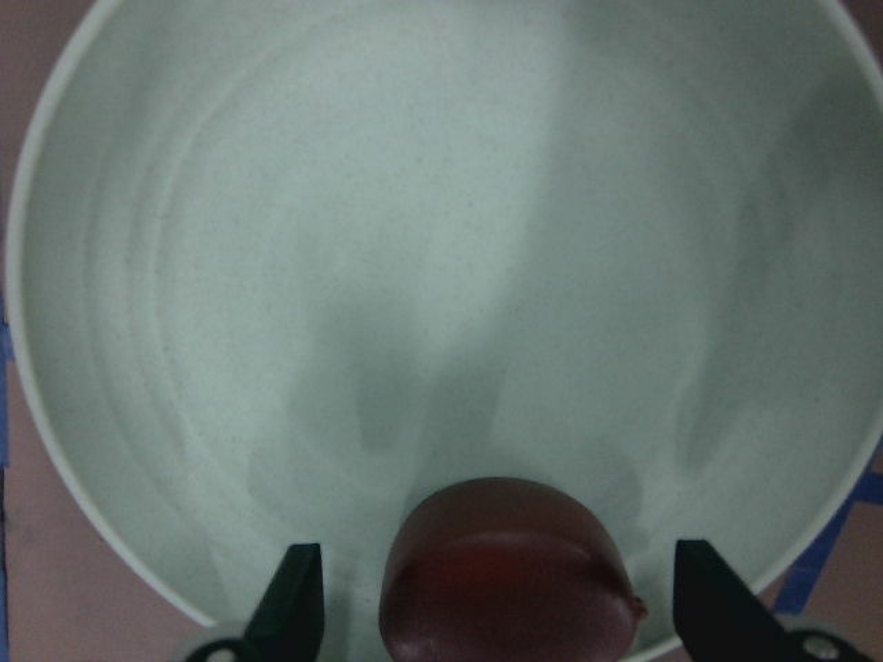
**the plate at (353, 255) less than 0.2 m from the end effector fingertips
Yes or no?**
yes

